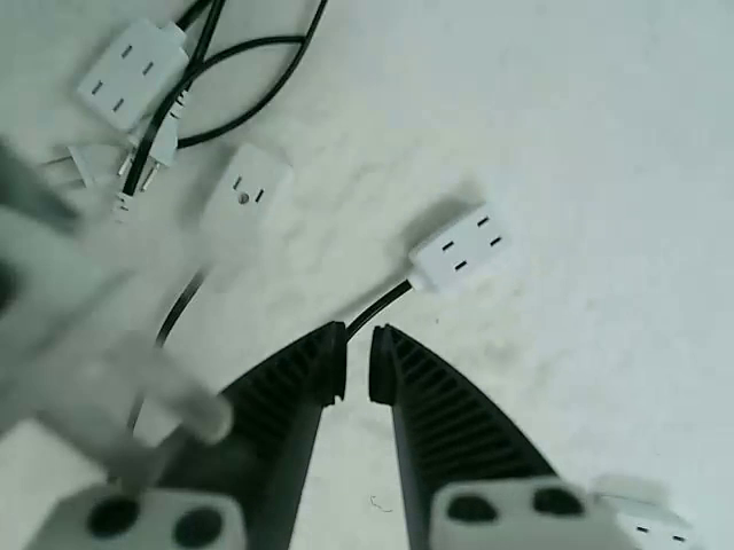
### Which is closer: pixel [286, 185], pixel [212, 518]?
pixel [212, 518]

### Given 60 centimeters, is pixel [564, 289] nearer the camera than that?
Yes

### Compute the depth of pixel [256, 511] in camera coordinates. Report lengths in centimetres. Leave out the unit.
7.5

